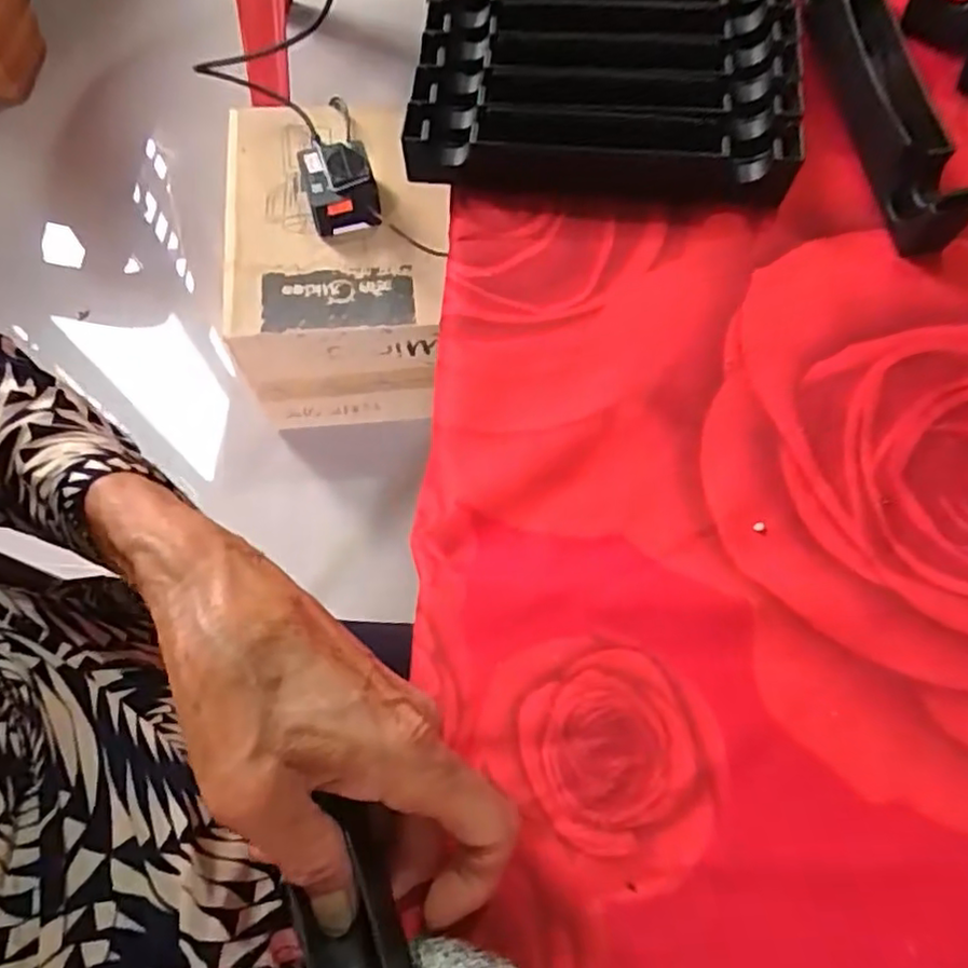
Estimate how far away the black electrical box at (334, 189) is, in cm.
74.1
